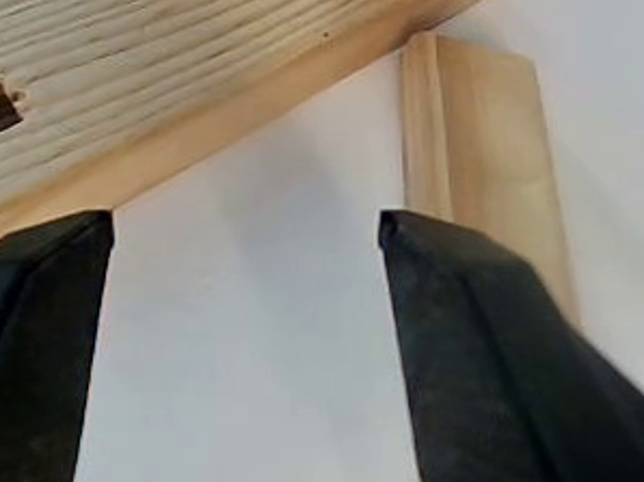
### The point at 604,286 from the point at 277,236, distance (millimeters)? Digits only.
88

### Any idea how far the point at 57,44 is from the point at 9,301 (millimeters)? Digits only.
99

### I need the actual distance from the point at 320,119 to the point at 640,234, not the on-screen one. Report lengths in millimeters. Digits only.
94

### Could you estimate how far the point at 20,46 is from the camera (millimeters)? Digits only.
144

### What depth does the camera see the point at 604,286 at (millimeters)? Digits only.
181

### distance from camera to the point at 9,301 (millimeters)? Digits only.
69

